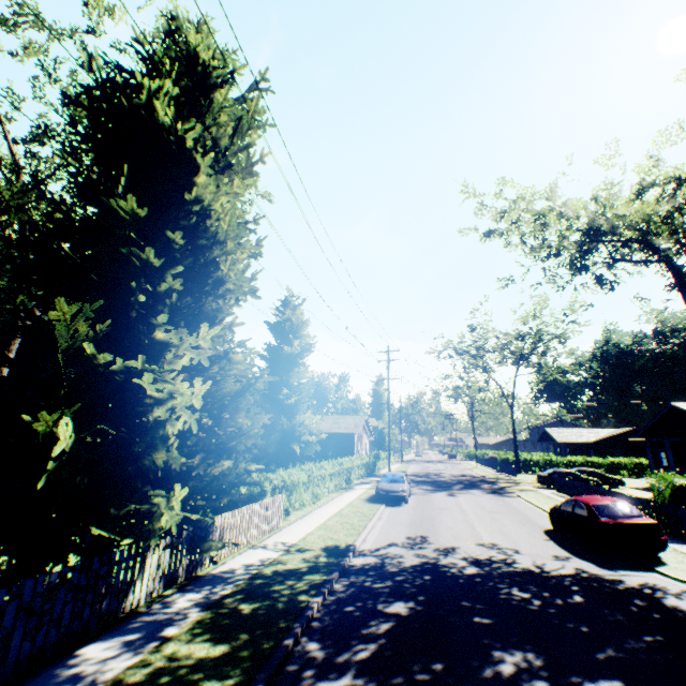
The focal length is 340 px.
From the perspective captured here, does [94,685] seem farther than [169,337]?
No

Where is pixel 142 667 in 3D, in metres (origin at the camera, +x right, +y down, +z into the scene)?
(-3.04, 4.90, 5.19)

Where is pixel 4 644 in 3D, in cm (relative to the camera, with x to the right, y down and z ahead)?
(-484, 432, 491)

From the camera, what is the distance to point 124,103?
8.50m

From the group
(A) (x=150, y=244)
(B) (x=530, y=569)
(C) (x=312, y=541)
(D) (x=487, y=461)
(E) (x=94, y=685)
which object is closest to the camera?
(E) (x=94, y=685)

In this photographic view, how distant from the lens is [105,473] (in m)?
6.05

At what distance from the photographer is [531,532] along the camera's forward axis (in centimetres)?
1448

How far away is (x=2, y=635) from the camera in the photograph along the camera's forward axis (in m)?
4.89

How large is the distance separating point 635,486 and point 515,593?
3655 cm

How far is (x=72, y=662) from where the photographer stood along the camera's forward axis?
5.25 m

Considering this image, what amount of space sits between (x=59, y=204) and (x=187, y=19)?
23.4 ft

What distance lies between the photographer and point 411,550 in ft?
38.1

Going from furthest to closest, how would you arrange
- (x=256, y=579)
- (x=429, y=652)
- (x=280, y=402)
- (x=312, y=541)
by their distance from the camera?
(x=280, y=402) → (x=312, y=541) → (x=256, y=579) → (x=429, y=652)

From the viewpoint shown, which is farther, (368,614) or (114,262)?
(114,262)

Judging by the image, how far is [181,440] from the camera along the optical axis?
21.5ft

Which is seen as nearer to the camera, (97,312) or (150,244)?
(97,312)

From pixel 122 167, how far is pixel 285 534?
12.7 meters

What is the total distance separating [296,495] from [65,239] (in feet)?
44.5

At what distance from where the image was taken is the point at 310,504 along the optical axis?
64.1ft

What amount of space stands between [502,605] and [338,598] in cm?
370

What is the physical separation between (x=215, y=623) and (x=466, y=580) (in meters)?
6.34

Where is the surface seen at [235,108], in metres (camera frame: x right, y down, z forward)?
(-3.00, -6.53, 9.56)

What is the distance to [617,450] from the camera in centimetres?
6009
